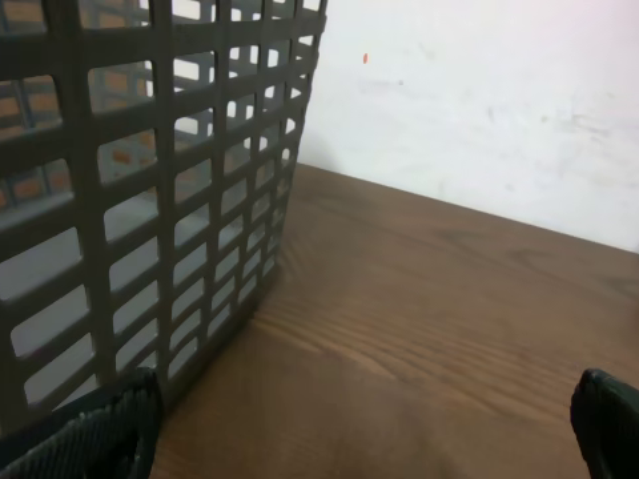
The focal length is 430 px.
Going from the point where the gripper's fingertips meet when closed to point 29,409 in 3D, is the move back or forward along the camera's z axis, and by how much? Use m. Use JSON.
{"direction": "forward", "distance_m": 0.057}

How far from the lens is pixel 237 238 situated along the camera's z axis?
0.261 m

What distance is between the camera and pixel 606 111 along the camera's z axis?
0.485 meters

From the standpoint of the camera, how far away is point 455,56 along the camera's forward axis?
0.526m

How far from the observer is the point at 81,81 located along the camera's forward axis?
12.5 centimetres

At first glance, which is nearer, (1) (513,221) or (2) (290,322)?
(2) (290,322)

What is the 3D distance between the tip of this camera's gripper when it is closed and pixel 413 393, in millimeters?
238

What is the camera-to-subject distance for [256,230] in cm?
28.9

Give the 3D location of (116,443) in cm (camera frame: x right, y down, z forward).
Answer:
(-3.9, 3.9, 8.7)

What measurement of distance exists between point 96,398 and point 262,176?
0.193m

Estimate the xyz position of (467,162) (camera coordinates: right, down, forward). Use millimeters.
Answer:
(203, -105, 575)

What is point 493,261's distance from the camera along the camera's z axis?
1.568 ft

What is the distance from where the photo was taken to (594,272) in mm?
480

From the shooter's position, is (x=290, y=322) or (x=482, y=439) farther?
(x=290, y=322)

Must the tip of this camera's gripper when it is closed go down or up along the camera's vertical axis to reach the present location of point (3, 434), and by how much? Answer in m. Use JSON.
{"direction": "down", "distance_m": 0.028}

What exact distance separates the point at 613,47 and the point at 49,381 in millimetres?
586

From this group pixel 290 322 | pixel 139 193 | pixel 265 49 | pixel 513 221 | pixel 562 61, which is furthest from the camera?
pixel 513 221

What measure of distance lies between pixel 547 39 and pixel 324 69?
286mm

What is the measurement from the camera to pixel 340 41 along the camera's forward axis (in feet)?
1.886

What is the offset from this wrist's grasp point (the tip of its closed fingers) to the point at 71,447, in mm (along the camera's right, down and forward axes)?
(-50, 0, -20)

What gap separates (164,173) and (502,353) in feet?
1.005

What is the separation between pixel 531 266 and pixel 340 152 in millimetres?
313

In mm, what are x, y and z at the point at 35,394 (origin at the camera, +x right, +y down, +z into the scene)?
(-94, 52, 154)

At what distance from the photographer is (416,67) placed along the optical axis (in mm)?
551

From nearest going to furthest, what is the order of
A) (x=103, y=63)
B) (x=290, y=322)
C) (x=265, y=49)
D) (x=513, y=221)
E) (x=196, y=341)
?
(x=103, y=63)
(x=265, y=49)
(x=196, y=341)
(x=290, y=322)
(x=513, y=221)

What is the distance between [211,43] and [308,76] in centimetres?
11.4

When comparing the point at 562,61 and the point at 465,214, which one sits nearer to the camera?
the point at 562,61
